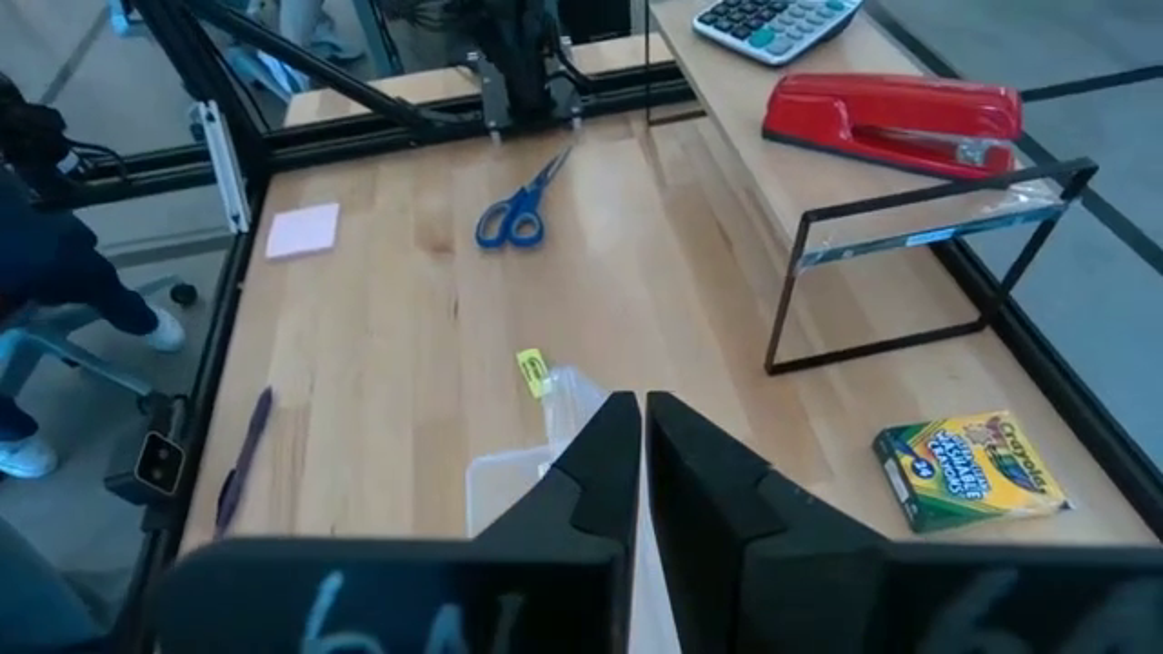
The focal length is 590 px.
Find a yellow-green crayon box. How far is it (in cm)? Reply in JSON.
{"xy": [967, 473], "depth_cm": 42.1}
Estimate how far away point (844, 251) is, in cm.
41.0
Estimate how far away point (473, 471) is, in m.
0.485
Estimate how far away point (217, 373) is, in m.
0.573
